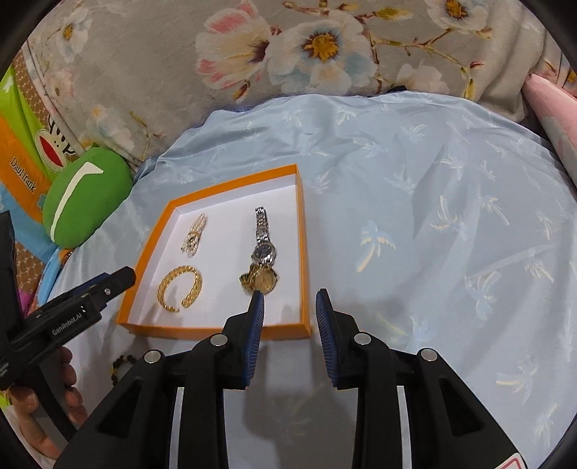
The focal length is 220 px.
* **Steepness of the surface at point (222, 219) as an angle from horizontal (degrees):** 1 deg
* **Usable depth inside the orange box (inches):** 1.1 inches
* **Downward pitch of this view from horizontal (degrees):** 45 deg
